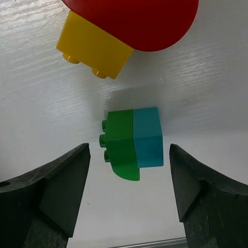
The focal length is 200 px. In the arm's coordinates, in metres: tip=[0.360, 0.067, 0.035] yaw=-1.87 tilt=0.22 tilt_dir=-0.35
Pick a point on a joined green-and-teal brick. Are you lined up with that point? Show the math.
Joined green-and-teal brick: at (132, 143)
Going straight down, the gripper lands at: (128, 148)
Offset right in the image ≈ 0.003 m
Offset up in the image ≈ 0.014 m
Image right, in the arm's axes = (cos(yaw), sin(yaw)) = (cos(-1.87), sin(-1.87)) = (-0.295, -0.956)
Image up, in the arm's axes = (-sin(yaw), cos(yaw)) = (0.956, -0.295)
Move = offset right · image right + offset up · image up = 0.003 · (-0.295, -0.956) + 0.014 · (0.956, -0.295) = (0.012, -0.007) m
Goal = tip + move = (0.360, 0.067) + (0.012, -0.007) = (0.372, 0.060) m
Length of the move = √(0.012² + (-0.007)²) = 0.014 m
Lined up (within 0.02 m)? 0.014 < 0.02, so yes
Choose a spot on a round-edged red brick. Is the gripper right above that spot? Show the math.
Round-edged red brick: at (132, 20)
Going straight down, the gripper lands at: (128, 148)
Offset right in the image ≈ 0.004 m
Offset up in the image ≈ 0.087 m
Image right, in the arm's axes = (cos(yaw), sin(yaw)) = (cos(-1.87), sin(-1.87)) = (-0.295, -0.956)
Image up, in the arm's axes = (-sin(yaw), cos(yaw)) = (0.956, -0.295)
Move = offset right · image right + offset up · image up = 0.004 · (-0.295, -0.956) + 0.087 · (0.956, -0.295) = (0.082, -0.029) m
Goal = tip + move = (0.360, 0.067) + (0.082, -0.029) = (0.442, 0.038) m
Length of the move = √(0.082² + (-0.029)²) = 0.087 m
Lined up (within 0.02 m)? 0.087 ≥ 0.02, so no
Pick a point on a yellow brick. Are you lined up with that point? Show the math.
Yellow brick: at (93, 48)
Going straight down, the gripper lands at: (128, 148)
Offset right in the image ≈ -0.014 m
Offset up in the image ≈ 0.076 m
Image right, in the arm's axes = (cos(yaw), sin(yaw)) = (cos(-1.87), sin(-1.87)) = (-0.295, -0.956)
Image up, in the arm's axes = (-sin(yaw), cos(yaw)) = (0.956, -0.295)
Move = offset right · image right + offset up · image up = -0.014 · (-0.295, -0.956) + 0.076 · (0.956, -0.295) = (0.077, -0.009) m
Goal = tip + move = (0.360, 0.067) + (0.077, -0.009) = (0.437, 0.058) m
Length of the move = √(0.077² + (-0.009)²) = 0.078 m
Lined up (within 0.02 m)? 0.078 ≥ 0.02, so no
